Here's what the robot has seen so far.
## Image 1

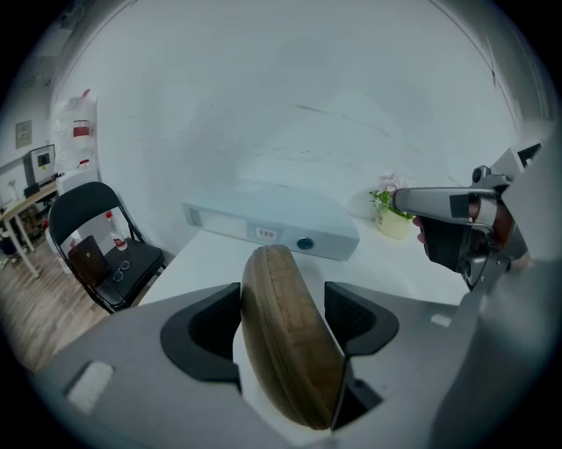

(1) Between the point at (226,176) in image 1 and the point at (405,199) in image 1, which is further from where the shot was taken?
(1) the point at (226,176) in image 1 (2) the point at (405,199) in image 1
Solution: 1
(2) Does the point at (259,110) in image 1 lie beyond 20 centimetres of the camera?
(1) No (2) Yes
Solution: 2
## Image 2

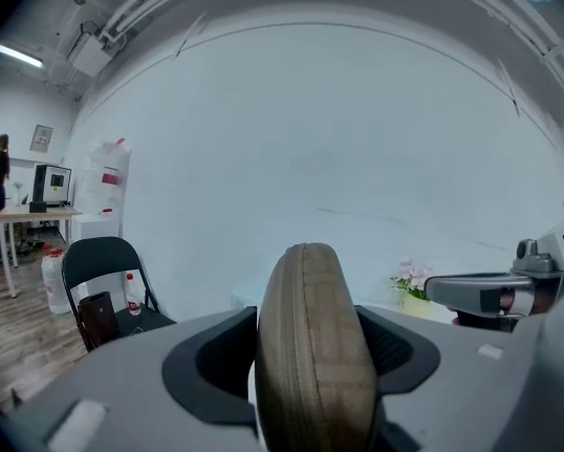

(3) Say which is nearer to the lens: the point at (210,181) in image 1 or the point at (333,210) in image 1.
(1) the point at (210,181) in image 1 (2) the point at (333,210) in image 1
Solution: 2
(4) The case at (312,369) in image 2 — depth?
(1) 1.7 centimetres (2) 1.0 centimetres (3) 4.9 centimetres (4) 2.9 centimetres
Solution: 3
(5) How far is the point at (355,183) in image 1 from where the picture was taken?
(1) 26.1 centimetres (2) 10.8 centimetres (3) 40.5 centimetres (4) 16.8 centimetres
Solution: 3
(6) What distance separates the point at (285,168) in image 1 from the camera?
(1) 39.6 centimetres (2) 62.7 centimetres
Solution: 1
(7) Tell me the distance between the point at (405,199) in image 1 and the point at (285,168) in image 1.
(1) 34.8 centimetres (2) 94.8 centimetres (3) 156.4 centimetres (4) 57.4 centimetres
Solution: 1
